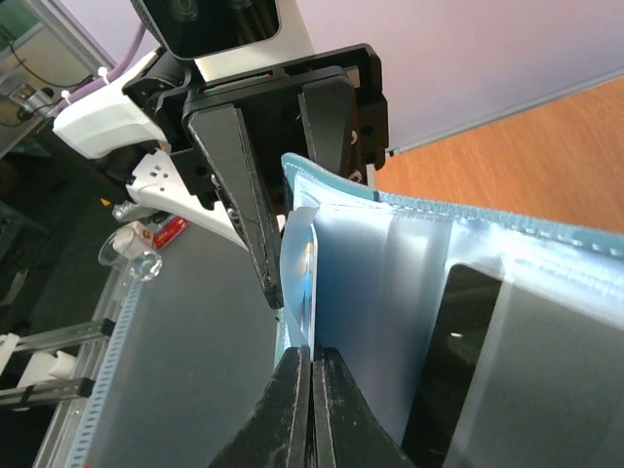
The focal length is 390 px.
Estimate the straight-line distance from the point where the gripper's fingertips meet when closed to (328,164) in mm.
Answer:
69

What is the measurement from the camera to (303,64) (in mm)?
165

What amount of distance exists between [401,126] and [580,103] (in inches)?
10.76

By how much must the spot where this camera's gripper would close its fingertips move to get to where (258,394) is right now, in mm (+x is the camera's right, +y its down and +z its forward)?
(-69, 188, 424)

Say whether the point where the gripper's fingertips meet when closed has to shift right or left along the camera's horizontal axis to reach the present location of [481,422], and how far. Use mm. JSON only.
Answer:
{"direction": "right", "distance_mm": 38}

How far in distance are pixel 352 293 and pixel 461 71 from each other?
63.4 centimetres

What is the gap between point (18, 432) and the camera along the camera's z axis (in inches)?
27.74

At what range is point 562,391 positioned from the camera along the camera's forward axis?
71 mm

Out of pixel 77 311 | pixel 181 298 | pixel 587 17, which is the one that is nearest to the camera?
pixel 587 17

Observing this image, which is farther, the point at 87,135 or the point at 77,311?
the point at 77,311

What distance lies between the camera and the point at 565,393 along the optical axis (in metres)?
0.071

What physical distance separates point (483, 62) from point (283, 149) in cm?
57.5

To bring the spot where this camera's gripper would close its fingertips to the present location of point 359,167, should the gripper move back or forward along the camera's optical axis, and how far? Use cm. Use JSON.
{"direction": "forward", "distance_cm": 7.7}

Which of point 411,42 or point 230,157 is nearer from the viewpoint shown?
point 230,157

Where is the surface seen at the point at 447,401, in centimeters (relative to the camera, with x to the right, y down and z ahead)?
(3.4, 4.2, 9.3)

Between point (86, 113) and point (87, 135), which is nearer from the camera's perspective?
point (86, 113)

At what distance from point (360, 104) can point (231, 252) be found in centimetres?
57.5

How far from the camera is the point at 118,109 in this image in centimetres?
32.6

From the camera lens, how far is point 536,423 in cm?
7.7

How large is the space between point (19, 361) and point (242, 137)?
97.6cm

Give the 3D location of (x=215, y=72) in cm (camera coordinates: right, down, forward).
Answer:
(-4.1, -6.9, 16.7)

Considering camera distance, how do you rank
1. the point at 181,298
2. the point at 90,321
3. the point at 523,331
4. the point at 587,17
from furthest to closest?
the point at 90,321 → the point at 181,298 → the point at 587,17 → the point at 523,331

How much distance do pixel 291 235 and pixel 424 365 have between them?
48 mm

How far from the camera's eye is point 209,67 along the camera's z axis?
16.6 cm

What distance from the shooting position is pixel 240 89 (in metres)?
0.158

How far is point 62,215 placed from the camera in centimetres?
359.4

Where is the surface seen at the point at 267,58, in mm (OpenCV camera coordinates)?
(-18, -75, 166)
